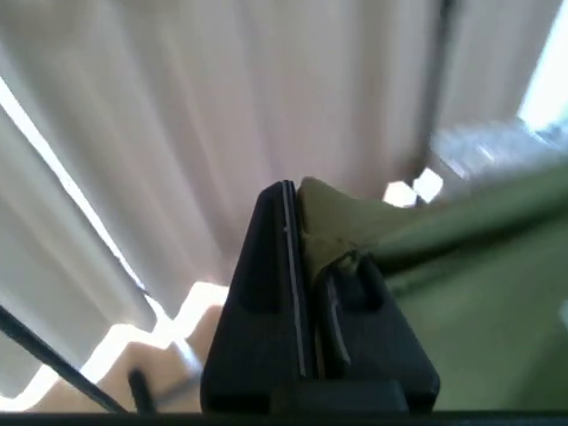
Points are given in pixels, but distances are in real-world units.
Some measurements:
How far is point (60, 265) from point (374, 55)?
Roughly 862 mm.
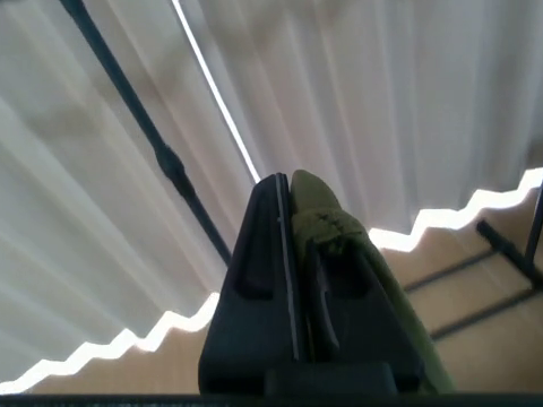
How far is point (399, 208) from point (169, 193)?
Roughly 726 mm.
